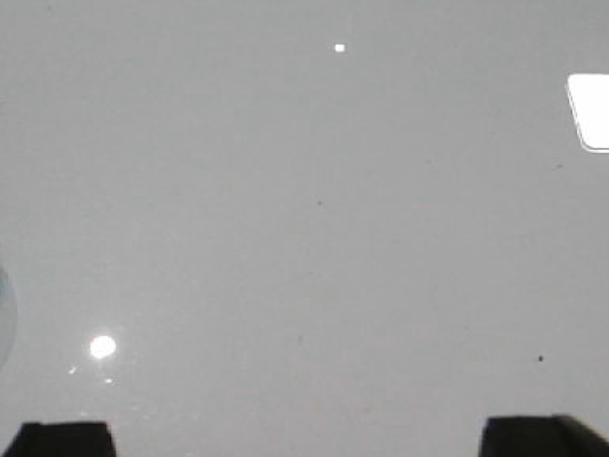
The z-distance from the camera to the spot at column 368, row 352 is 49 centimeters.
From where the picture was taken, the spot at column 11, row 263 is about 53 centimeters away.
The nearer to the camera, of the spot at column 248, row 188 and the spot at column 339, row 48, is the spot at column 248, row 188.
In this image, the depth of the spot at column 145, row 164 is roughly 59 centimeters.
Going straight from the spot at column 135, row 303 to the spot at column 294, row 395 covers 12 centimeters.
The estimated depth of the spot at column 294, row 395 from the camera is 47 centimeters.
